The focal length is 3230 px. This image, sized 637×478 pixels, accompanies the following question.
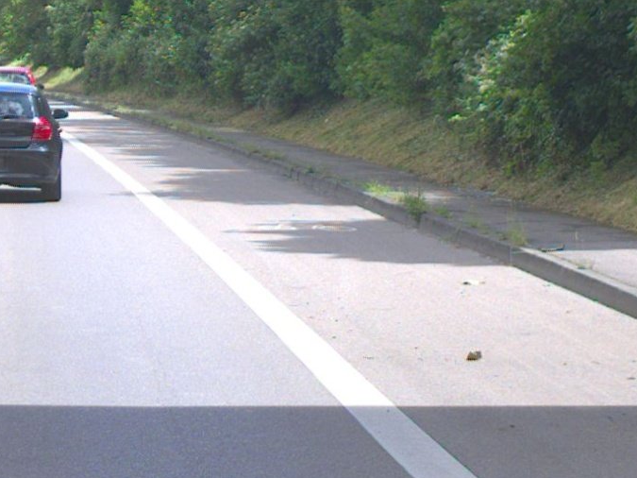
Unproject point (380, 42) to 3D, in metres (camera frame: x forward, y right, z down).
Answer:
(58.37, 1.12, -3.51)

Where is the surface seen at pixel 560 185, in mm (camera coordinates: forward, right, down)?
(37773, 2796, -621)

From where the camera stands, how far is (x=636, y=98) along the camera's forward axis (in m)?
34.0

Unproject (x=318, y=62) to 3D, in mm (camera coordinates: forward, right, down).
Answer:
(65777, 8, -3545)

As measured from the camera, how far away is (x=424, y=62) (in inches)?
2063

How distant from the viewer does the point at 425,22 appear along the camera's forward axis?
170 ft

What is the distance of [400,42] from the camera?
5689 cm

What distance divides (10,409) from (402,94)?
37506 mm

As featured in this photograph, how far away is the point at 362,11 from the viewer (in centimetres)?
6215

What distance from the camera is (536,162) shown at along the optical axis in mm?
39502

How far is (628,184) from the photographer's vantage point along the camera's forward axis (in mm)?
34226

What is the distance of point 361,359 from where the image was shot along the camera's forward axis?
1846 centimetres

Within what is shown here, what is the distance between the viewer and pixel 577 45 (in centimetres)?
3367

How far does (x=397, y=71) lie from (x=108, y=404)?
3665cm
